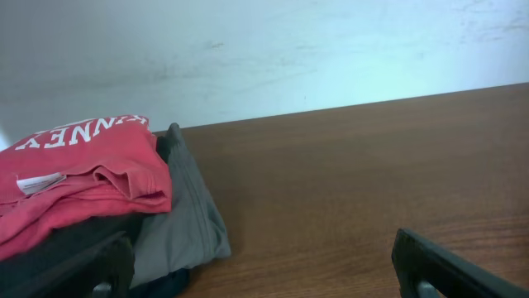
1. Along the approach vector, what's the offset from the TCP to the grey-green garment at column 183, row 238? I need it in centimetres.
12.2cm
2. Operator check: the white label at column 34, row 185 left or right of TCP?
left
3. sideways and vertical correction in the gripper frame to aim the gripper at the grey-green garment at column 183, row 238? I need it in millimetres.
78mm left; 117mm down
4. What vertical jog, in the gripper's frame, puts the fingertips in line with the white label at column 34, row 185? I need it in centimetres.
5.7cm down
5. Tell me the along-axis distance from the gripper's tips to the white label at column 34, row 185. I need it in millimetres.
122mm
